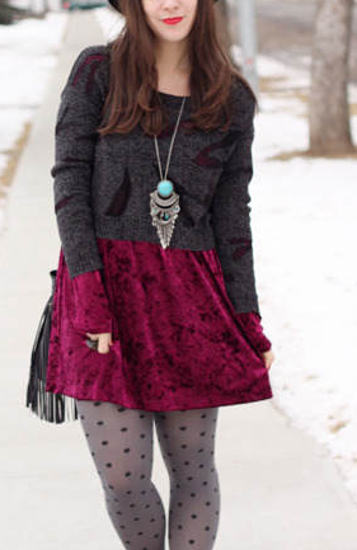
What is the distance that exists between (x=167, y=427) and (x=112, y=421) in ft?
0.54

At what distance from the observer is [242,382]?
298 cm

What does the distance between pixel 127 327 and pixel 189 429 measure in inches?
11.7

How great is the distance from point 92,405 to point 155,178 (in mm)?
539

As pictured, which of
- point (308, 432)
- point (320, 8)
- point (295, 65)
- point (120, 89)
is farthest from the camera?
point (295, 65)

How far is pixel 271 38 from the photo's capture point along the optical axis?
3684cm

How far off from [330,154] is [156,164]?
34.3 feet

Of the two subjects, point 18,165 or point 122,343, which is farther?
point 18,165

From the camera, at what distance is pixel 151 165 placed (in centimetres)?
293

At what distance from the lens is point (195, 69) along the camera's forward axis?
3011 mm

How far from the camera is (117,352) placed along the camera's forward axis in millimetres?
2879

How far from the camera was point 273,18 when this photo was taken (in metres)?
48.7

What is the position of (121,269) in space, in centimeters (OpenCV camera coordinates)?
(-13, -1, 292)

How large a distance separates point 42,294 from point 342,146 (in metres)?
6.10

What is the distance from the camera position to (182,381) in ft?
9.59

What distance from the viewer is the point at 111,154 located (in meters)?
2.92

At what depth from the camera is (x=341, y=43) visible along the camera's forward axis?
13.2 m

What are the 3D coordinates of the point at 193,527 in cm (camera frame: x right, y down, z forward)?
(4, 61, 309)

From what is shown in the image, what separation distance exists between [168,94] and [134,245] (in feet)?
1.19

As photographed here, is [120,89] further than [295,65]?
No

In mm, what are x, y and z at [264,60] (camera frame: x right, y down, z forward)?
(1937, -4817, 28862)

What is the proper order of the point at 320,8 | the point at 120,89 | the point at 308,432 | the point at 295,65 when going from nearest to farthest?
the point at 120,89, the point at 308,432, the point at 320,8, the point at 295,65

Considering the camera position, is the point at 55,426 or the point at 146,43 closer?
the point at 146,43
